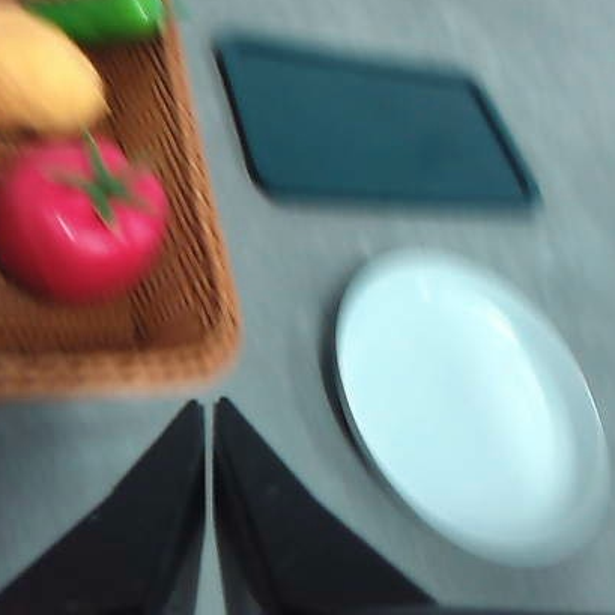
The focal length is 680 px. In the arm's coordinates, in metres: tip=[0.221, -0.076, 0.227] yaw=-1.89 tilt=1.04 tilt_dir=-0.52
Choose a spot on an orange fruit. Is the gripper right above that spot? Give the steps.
Orange fruit: at (15, 62)
Going straight down, the gripper lands: below the picture
Offset right in the picture ~ -0.061 m
Offset up in the picture ~ 0.238 m
Picture right, in the arm's axes = (cos(yaw), sin(yaw)) = (cos(-1.89), sin(-1.89)) = (-0.314, -0.949)
Picture up, in the arm's axes = (-sin(yaw), cos(yaw)) = (0.949, -0.314)
Move = offset right * picture right + offset up * picture up = -0.061 * (-0.314, -0.949) + 0.238 * (0.949, -0.314) = (0.245, -0.017) m
New position = tip + move = (0.221, -0.076) + (0.245, -0.017) = (0.466, -0.093) m
Distance to move = sqrt(0.245**2 + (-0.017)**2) = 0.246 m
Lined up (within 0.02 m)? 0.246 >= 0.02, so no
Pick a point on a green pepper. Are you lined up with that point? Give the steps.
Green pepper: at (96, 12)
Going straight down, the gripper lands: below the picture
Offset right in the picture ~ -0.025 m
Offset up in the picture ~ 0.301 m
Picture right, in the arm's axes = (cos(yaw), sin(yaw)) = (cos(-1.89), sin(-1.89)) = (-0.314, -0.949)
Picture up, in the arm's axes = (-sin(yaw), cos(yaw)) = (0.949, -0.314)
Move = offset right * picture right + offset up * picture up = -0.025 * (-0.314, -0.949) + 0.301 * (0.949, -0.314) = (0.293, -0.071) m
New position = tip + move = (0.221, -0.076) + (0.293, -0.071) = (0.514, -0.147) m
Distance to move = sqrt(0.293**2 + (-0.071)**2) = 0.301 m
Lined up (within 0.02 m)? 0.301 >= 0.02, so no
